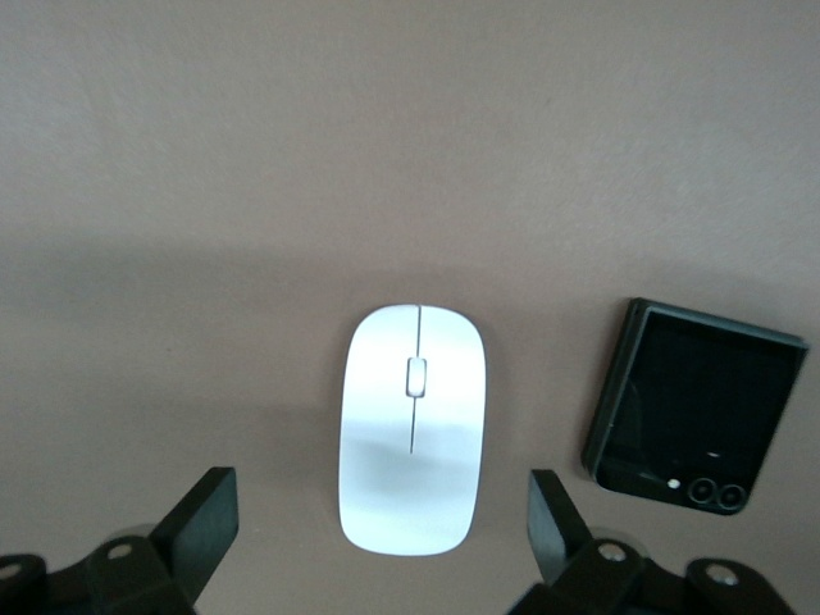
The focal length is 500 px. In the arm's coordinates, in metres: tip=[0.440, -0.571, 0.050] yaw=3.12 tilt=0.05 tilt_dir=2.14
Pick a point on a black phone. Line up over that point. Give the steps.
Black phone: pixel (698, 383)
Going straight down, the gripper lands at: (385, 460)
Error right in the picture ≈ 0.130 m
Error up in the picture ≈ 0.025 m
Picture right, in the arm's axes = (cos(yaw), sin(yaw)) = (cos(3.12), sin(3.12)) = (-1.000, 0.022)
Picture up, in the arm's axes = (-sin(yaw), cos(yaw)) = (-0.022, -1.000)
Move = error right × picture right + error up × picture up = 0.130 × (-1.000, 0.022) + 0.025 × (-0.022, -1.000) = (-0.131, -0.022) m
Target = tip + move = (0.440, -0.571) + (-0.131, -0.022) = (0.309, -0.593) m
Distance to move = √((-0.131)² + (-0.022)²) = 0.133 m
Already lined up (within 0.02 m)? 0.133 ≥ 0.02, so no
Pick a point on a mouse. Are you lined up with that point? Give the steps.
Mouse: pixel (414, 393)
Going straight down, the gripper lands at: (385, 460)
Error right in the picture ≈ 0.012 m
Error up in the picture ≈ 0.026 m
Picture right, in the arm's axes = (cos(yaw), sin(yaw)) = (cos(3.12), sin(3.12)) = (-1.000, 0.022)
Picture up, in the arm's axes = (-sin(yaw), cos(yaw)) = (-0.022, -1.000)
Move = error right × picture right + error up × picture up = 0.012 × (-1.000, 0.022) + 0.026 × (-0.022, -1.000) = (-0.013, -0.026) m
Target = tip + move = (0.440, -0.571) + (-0.013, -0.026) = (0.427, -0.597) m
Distance to move = √((-0.013)² + (-0.026)²) = 0.029 m
Lined up (within 0.02 m)? 0.029 ≥ 0.02, so no
